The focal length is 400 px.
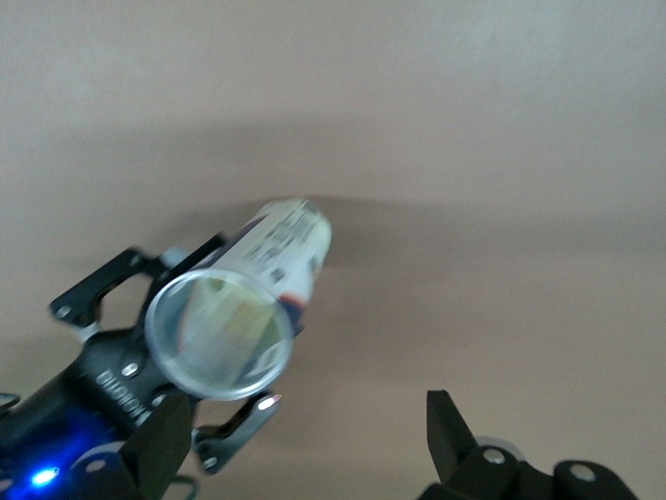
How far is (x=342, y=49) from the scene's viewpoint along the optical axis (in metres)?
0.34

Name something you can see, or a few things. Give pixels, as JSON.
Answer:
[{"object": "can", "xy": [245, 307]}]

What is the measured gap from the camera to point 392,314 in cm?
42.7

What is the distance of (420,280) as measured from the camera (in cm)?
41.0

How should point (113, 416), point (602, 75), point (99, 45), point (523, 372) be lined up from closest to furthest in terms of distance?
point (113, 416) < point (602, 75) < point (99, 45) < point (523, 372)

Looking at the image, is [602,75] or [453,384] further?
[453,384]

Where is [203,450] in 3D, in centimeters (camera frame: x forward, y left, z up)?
(23.6, 7.8, -11.7)

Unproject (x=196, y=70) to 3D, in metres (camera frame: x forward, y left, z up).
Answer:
(0.354, 0.124, 0.160)

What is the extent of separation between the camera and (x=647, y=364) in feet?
1.38

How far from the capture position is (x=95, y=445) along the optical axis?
0.705ft

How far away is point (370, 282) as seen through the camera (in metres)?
0.42

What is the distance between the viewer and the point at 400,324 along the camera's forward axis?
0.43 meters

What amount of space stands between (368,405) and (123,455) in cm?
40.1

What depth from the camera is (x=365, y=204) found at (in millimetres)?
385

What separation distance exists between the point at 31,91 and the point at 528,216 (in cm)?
48.0

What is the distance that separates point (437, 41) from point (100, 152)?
0.33 meters

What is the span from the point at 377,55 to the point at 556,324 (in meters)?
0.32

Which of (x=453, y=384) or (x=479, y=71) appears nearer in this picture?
(x=479, y=71)
